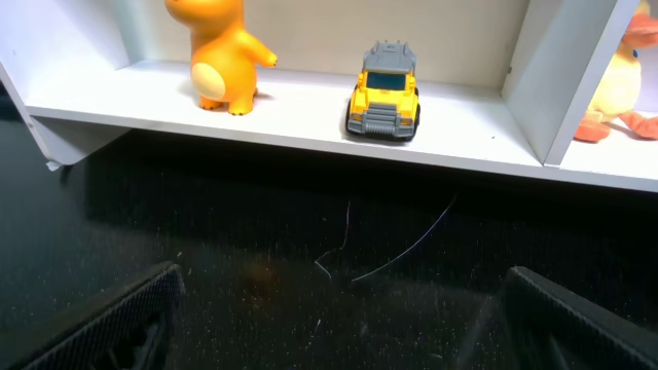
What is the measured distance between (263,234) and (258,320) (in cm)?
9.5

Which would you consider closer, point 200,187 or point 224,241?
point 224,241

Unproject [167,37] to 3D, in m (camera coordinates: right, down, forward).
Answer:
(-0.229, -0.220, 0.490)

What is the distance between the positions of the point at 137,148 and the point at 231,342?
0.344m

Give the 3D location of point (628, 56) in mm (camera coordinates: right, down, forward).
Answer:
(275, -116, 296)

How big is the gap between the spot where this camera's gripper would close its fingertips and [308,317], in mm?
174

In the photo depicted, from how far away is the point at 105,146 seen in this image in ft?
1.538

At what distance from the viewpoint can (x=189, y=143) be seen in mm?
481

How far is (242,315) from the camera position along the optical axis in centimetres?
25.8

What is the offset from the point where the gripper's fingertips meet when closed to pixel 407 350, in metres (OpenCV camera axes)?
(0.061, 0.081, 0.138)

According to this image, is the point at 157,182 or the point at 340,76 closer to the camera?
the point at 157,182

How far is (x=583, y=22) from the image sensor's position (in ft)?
0.776

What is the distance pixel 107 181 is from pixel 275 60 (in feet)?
0.849

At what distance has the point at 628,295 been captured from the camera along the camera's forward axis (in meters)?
0.274

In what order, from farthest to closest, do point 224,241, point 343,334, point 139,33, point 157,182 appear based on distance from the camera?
point 139,33
point 157,182
point 224,241
point 343,334

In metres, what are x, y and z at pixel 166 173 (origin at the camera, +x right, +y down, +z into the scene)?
(-0.197, -0.016, 0.420)

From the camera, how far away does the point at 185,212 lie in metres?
0.360

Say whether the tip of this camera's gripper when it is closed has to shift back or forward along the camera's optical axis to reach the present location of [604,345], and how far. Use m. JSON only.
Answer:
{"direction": "back", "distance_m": 0.042}

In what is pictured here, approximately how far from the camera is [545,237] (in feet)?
1.083

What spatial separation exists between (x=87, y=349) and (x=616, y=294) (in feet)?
1.193

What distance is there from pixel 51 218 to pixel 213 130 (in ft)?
0.665

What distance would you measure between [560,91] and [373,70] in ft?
0.478

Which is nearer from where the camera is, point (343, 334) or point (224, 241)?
point (343, 334)

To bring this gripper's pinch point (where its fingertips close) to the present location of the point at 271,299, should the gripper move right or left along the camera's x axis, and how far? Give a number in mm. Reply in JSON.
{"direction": "left", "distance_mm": 41}

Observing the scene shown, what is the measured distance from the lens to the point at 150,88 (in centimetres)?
40.6

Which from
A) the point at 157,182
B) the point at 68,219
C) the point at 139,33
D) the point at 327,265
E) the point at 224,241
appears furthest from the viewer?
the point at 139,33

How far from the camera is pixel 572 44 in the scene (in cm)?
24.8
